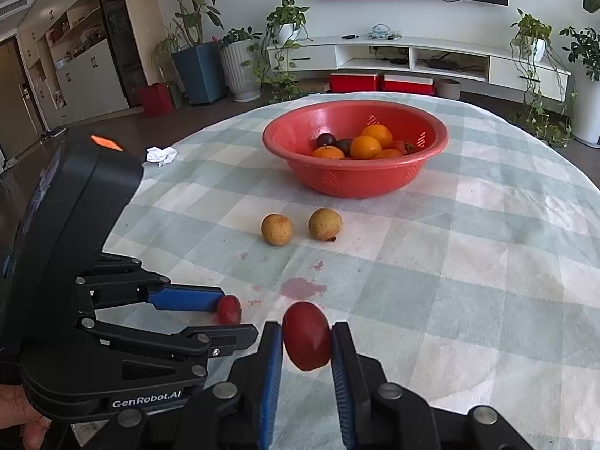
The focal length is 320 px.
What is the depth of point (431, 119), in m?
0.316
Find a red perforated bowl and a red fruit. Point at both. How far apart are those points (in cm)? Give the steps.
Red perforated bowl: pixel (290, 136), depth: about 35.8 cm
Red fruit: pixel (307, 336), depth: about 11.6 cm
Offset across the image: about 16.9 cm
Depth offset = 35.8 - 11.6 = 24.2 cm
Straight-line distance = sqrt(offset across the image^2 + depth offset^2) = sqrt(16.9^2 + 24.2^2) = 29.5 cm
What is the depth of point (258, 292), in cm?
24.0
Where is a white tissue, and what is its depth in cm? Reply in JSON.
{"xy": [155, 155], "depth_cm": 42.9}
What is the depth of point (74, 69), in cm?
280.1
